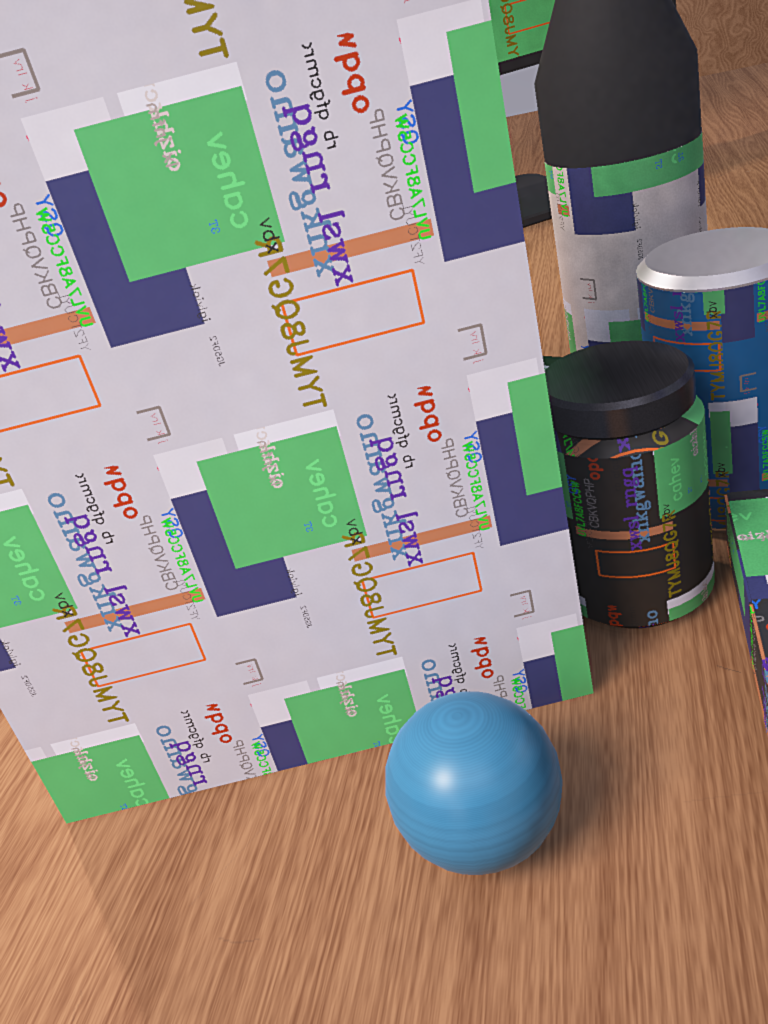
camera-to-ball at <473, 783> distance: 279 mm
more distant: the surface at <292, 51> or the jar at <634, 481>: the jar at <634, 481>
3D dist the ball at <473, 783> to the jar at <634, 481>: 133 mm
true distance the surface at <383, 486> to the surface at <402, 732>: 79 mm
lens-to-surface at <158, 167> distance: 258 mm
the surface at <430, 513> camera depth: 320 mm
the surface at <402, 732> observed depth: 302 mm
